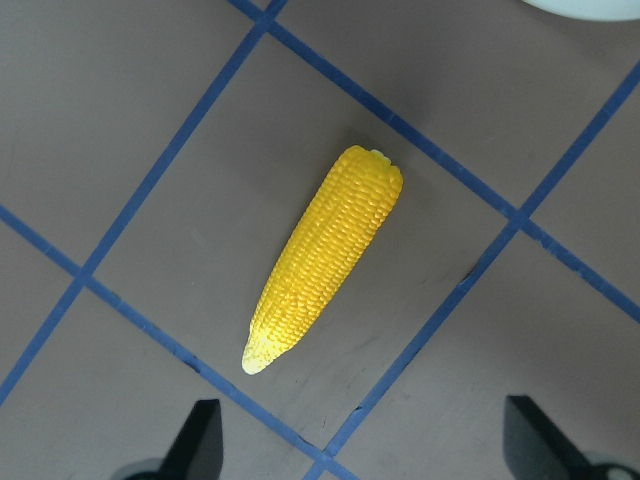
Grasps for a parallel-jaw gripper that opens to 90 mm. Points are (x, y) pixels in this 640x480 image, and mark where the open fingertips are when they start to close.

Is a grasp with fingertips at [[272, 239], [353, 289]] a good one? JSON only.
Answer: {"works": true}

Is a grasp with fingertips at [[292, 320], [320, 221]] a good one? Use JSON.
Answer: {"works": false, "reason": "too_narrow"}

